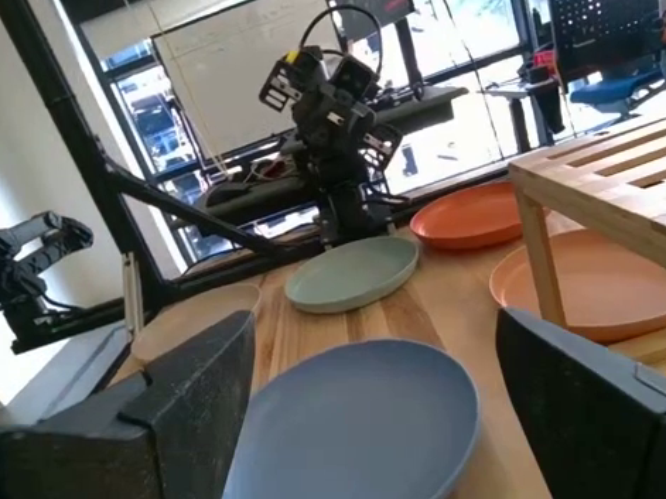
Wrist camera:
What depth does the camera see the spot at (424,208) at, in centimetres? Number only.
70.3
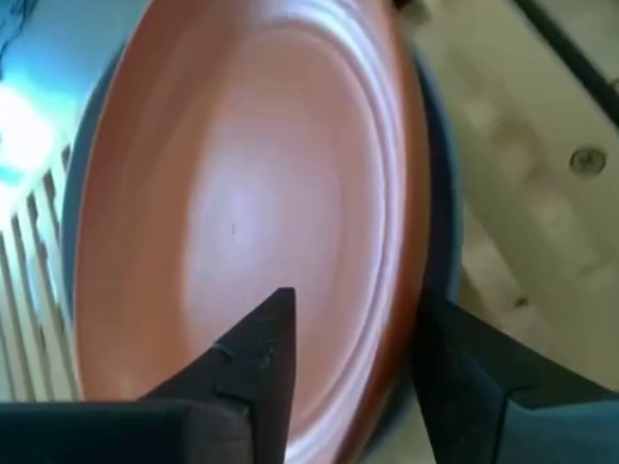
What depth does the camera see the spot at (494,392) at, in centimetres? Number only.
6.3
